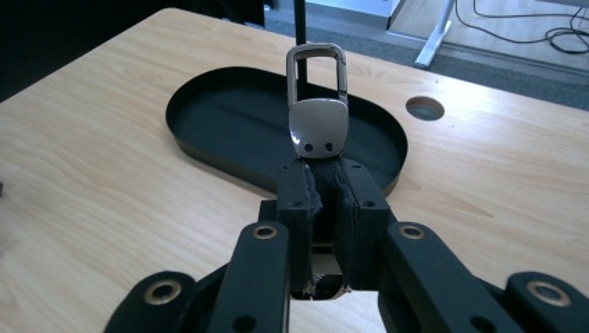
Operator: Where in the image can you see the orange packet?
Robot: can't see any orange packet
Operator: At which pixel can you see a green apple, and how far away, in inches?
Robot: not visible
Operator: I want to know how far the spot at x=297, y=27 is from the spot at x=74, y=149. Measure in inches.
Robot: approximately 12.3 in
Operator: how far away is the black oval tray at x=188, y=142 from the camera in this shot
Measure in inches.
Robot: approximately 13.4 in
